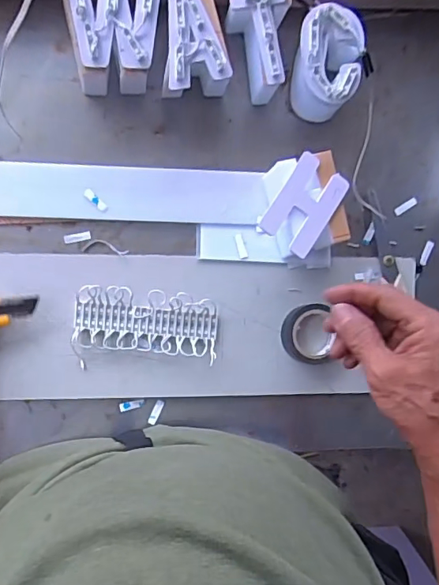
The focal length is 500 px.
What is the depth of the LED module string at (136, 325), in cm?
48.6
